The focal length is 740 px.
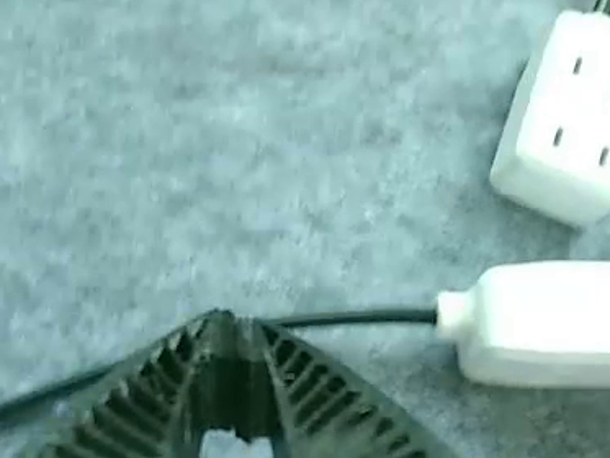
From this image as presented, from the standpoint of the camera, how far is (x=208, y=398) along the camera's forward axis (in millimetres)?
112

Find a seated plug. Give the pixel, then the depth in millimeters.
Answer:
(584,321), 155 millimeters

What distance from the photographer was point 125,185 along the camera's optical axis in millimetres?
181

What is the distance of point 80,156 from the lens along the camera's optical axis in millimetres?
182

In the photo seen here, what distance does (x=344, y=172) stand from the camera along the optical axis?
0.189 metres

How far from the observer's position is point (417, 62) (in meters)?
0.203

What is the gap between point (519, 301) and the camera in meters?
0.155

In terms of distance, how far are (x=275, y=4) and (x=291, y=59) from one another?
0.061 feet

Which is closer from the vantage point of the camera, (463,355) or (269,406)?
(269,406)

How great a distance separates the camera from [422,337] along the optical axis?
0.177 metres

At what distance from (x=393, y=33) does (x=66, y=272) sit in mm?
109

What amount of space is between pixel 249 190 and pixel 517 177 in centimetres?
6.6

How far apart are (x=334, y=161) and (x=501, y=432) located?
7.6 cm

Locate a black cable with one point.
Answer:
(357, 318)

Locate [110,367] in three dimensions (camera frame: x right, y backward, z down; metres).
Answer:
(-0.043, -0.165, 0.030)

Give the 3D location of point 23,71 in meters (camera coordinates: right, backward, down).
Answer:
(-0.072, -0.187, -0.041)

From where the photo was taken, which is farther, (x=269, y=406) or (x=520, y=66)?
(x=520, y=66)

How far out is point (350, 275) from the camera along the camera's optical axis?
0.180 m

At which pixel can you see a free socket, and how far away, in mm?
(571, 116), 179 mm

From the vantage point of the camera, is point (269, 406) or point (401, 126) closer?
point (269, 406)
